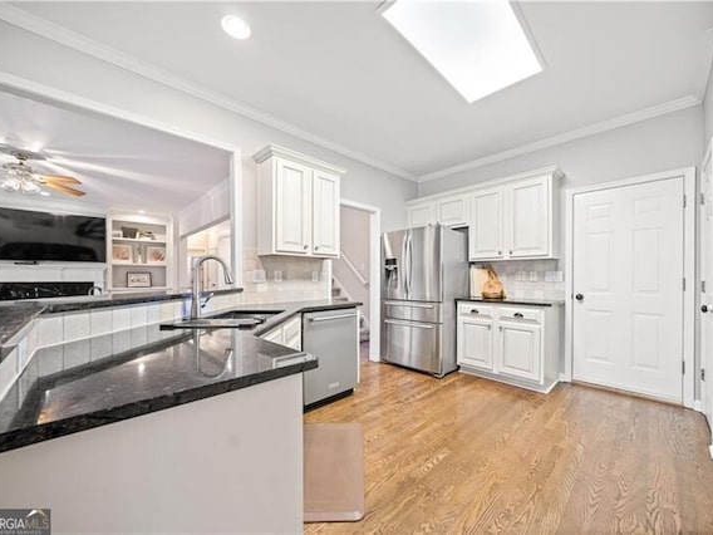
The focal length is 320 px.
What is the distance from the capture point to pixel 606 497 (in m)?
1.48

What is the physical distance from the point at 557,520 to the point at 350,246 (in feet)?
15.4

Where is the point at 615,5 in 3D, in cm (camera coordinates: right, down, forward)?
(144, -145, 169)

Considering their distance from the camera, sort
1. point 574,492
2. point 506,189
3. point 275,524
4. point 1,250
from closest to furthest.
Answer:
point 275,524, point 574,492, point 1,250, point 506,189

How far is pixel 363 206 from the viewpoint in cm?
391

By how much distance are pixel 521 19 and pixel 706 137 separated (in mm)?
1912

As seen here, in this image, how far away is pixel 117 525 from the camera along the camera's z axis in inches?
26.4

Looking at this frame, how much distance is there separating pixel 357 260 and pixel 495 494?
4.32 m

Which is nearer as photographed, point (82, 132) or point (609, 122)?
point (82, 132)

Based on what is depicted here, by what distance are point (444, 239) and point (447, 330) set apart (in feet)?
3.36

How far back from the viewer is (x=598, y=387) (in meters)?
2.94

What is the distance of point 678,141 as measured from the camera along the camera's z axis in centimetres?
259

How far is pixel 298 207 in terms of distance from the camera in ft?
9.45

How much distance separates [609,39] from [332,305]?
2.64 meters

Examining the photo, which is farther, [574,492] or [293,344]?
[293,344]

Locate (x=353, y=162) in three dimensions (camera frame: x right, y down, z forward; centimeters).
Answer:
(-2, -126, 383)

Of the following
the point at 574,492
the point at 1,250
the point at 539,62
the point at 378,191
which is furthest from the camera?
the point at 378,191

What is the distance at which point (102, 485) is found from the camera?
0.65 meters

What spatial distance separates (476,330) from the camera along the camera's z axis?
3.40 meters

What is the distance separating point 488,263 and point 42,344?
381 cm

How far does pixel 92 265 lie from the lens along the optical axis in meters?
2.25

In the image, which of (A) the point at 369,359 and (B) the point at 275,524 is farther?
(A) the point at 369,359

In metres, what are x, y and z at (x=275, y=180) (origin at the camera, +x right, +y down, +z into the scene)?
(-0.67, -0.74, 2.73)
